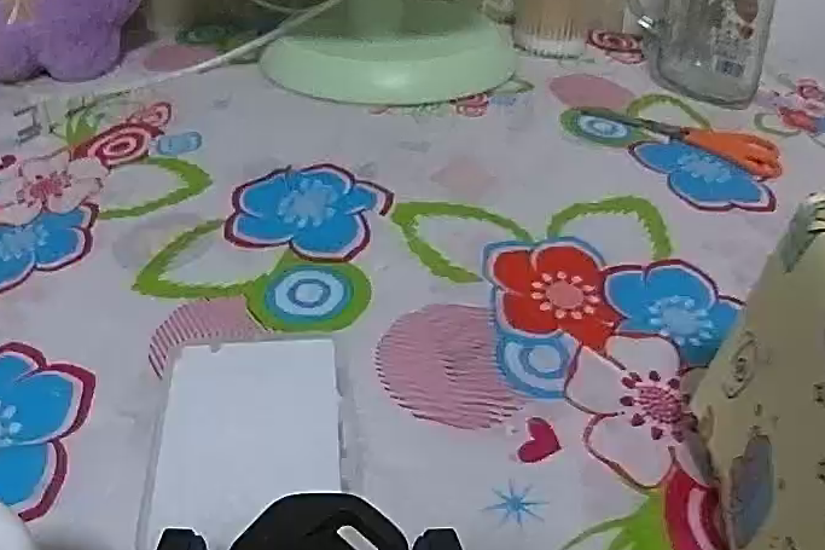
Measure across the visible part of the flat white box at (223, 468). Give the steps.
Actual span ≈ 5.2 cm
Edges: (148, 471), (339, 465)
Span in pixels = √((339 - 148)² + (471 - 465)²) = 191 px
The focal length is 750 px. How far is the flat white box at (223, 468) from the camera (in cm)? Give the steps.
Distance from the camera = focal length × actual span / span in pixels = 750 × 5.2 / 191 = 20.4 cm
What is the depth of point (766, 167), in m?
0.364
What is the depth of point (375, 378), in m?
0.259
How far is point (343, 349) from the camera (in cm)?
27.1
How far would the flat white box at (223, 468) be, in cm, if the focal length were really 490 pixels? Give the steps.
Distance from the camera = focal length × actual span / span in pixels = 490 × 5.2 / 191 = 13.3 cm
